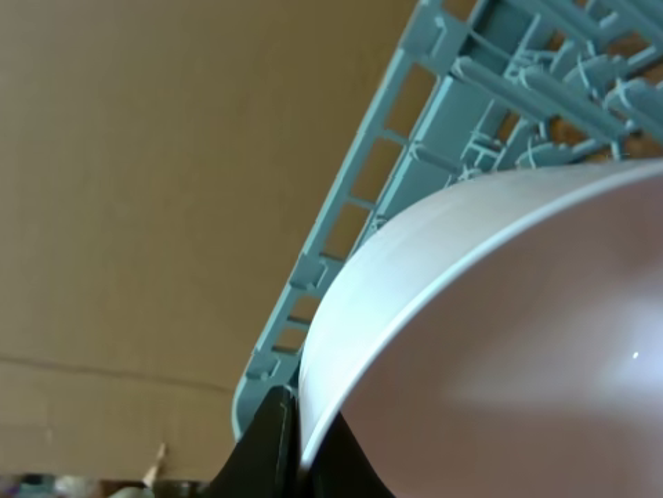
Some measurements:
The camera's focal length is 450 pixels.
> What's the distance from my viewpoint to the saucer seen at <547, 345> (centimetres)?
14.9 cm
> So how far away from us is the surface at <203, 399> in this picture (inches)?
19.3 in
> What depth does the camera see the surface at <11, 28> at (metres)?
0.295 m
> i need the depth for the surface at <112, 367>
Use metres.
0.433 m
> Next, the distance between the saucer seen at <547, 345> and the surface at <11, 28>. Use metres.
0.376 m
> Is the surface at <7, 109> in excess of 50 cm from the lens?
No
